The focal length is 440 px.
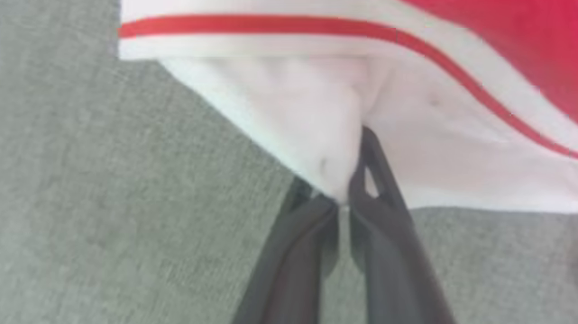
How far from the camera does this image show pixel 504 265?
0.416 feet

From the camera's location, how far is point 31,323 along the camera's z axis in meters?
0.16

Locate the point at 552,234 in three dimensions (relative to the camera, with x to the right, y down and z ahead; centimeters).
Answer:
(7.7, 2.2, 12.2)

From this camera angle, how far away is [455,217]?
0.413ft

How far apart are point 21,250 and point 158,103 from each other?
0.227 ft

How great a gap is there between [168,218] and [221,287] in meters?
0.03

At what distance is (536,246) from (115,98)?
0.438ft

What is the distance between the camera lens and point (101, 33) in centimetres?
13.7

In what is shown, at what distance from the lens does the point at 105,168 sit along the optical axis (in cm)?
14.6

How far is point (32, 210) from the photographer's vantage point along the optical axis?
0.15 metres

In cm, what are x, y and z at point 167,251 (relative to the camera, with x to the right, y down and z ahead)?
(-3.7, 2.7, 14.7)

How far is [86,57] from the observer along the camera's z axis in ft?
0.46

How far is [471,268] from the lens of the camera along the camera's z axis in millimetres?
129

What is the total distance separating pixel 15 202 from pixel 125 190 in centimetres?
3.9
